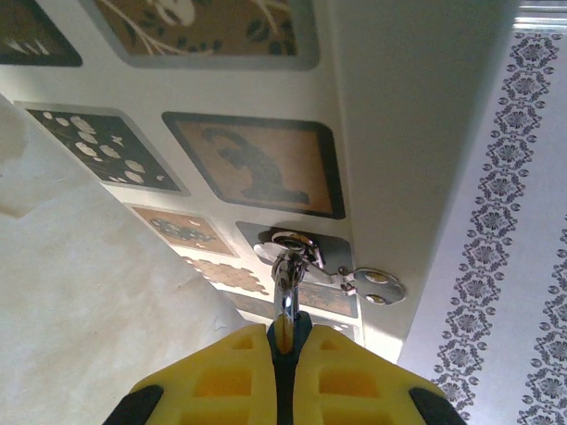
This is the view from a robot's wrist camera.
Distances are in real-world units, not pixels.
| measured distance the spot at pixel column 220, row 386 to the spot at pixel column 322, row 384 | 0.020 m |
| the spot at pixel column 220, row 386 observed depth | 0.072 m |
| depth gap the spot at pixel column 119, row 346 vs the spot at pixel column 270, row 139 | 0.068 m |
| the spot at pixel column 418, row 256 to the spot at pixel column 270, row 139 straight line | 0.044 m |
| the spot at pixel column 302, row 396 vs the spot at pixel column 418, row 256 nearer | the spot at pixel column 302, row 396 |
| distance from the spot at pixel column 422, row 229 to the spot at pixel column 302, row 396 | 0.039 m |
